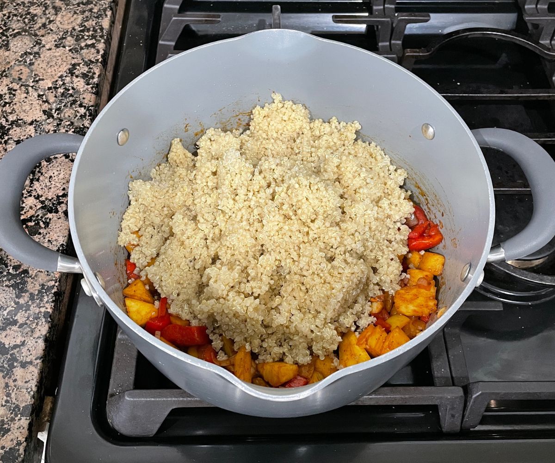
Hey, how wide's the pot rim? about 22.4 cm
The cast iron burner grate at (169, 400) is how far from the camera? about 47.6 cm
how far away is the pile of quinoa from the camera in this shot about 51.8 cm
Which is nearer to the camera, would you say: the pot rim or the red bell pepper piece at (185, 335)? the pot rim
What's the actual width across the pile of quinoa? about 18.1 cm
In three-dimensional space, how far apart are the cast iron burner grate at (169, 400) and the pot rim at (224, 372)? about 8.6 cm
